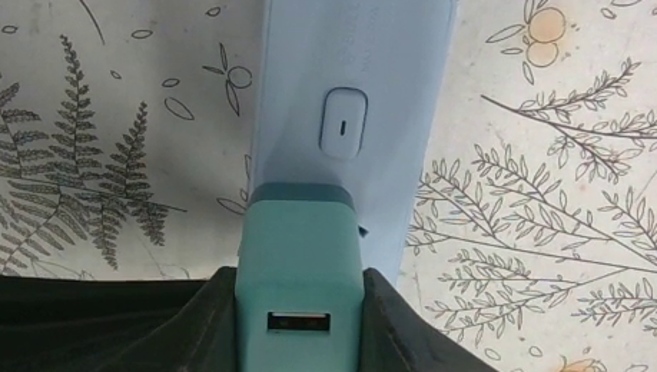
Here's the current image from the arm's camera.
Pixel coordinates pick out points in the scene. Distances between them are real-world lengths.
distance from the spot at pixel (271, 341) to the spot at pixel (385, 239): 2 in.
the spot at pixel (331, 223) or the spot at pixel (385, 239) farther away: The spot at pixel (385, 239).
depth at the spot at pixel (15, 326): 5 in.
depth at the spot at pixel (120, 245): 8 in.
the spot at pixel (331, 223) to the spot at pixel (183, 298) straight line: 2 in.
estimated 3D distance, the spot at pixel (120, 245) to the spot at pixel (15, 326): 3 in.
